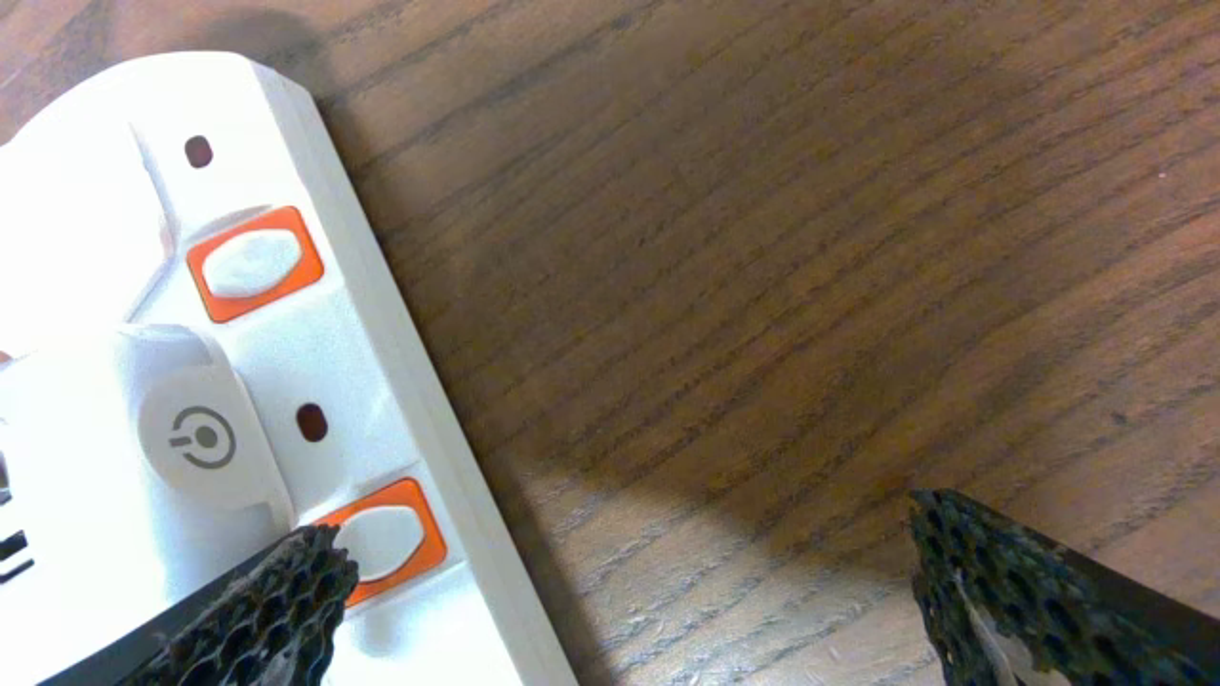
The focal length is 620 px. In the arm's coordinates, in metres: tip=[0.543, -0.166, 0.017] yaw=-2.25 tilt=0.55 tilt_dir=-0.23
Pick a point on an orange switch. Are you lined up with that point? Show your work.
Orange switch: pixel (382, 534)
Where the gripper would land: (633, 533)
Error right in the picture ≈ -0.038 m
Error up in the picture ≈ 0.003 m
Picture right, in the arm's axes = (cos(yaw), sin(yaw)) = (cos(-2.25), sin(-2.25)) = (-0.628, -0.778)
Picture up, in the arm's axes = (-sin(yaw), cos(yaw)) = (0.778, -0.628)
Move = error right · picture right + error up · picture up = -0.038 · (-0.628, -0.778) + 0.003 · (0.778, -0.628) = (0.026, 0.028) m
Target = tip + move = (0.543, -0.166) + (0.026, 0.028) = (0.569, -0.138) m
Distance to move = √(0.026² + 0.028²) = 0.038 m
Lined up (within 0.02 m)? 0.038 ≥ 0.02, so no
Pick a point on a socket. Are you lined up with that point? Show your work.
Socket: pixel (210, 412)
Where the gripper would land: (633, 533)
Error right in the picture ≈ -0.051 m
Error up in the picture ≈ 0.024 m
Picture right, in the arm's axes = (cos(yaw), sin(yaw)) = (cos(-2.25), sin(-2.25)) = (-0.628, -0.778)
Picture up, in the arm's axes = (-sin(yaw), cos(yaw)) = (0.778, -0.628)
Move = error right · picture right + error up · picture up = -0.051 · (-0.628, -0.778) + 0.024 · (0.778, -0.628) = (0.051, 0.025) m
Target = tip + move = (0.543, -0.166) + (0.051, 0.025) = (0.594, -0.141) m
Distance to move = √(0.051² + 0.025²) = 0.057 m
Lined up (within 0.02 m)? 0.057 ≥ 0.02, so no
